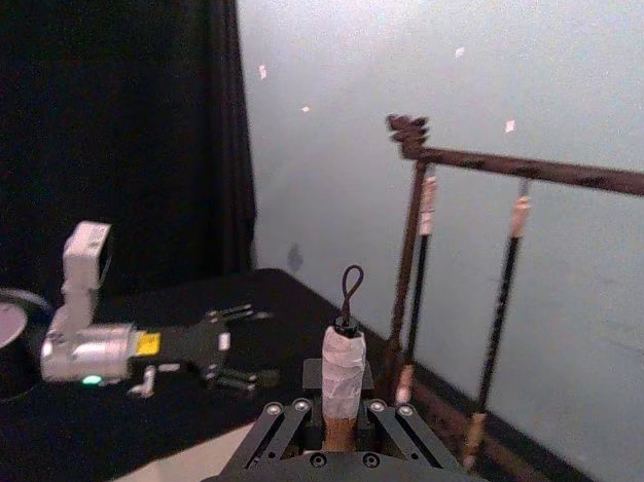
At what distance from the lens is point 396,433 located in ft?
0.40

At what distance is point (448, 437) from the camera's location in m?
0.38

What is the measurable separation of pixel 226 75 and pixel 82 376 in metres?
0.76

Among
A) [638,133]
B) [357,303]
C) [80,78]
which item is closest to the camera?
[638,133]

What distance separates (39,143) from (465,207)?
80.1 cm

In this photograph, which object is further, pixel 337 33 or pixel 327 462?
pixel 337 33

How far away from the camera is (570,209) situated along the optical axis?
16.22 inches

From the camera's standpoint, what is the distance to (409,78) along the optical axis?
558mm

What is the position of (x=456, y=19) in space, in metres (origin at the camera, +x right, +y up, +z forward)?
(0.161, 0.266, 0.483)

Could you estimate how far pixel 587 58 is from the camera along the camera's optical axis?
1.238 feet

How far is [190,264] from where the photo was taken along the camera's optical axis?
102.7 centimetres

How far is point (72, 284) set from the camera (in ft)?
1.05

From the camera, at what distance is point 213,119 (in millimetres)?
972

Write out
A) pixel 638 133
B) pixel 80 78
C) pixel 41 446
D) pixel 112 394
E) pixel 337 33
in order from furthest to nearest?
pixel 80 78, pixel 337 33, pixel 112 394, pixel 41 446, pixel 638 133

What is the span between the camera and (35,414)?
509mm

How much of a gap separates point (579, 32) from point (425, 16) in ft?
0.66

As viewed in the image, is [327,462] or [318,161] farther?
[318,161]

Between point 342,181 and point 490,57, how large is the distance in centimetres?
32.8

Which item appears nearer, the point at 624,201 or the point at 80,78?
the point at 624,201

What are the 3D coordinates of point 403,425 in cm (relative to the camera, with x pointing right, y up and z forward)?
(2.6, -5.9, 12.8)

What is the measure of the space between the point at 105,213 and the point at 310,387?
886 mm

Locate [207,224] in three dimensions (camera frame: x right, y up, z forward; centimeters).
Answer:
(-29.2, 4.2, 102.7)

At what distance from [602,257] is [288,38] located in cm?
66.2
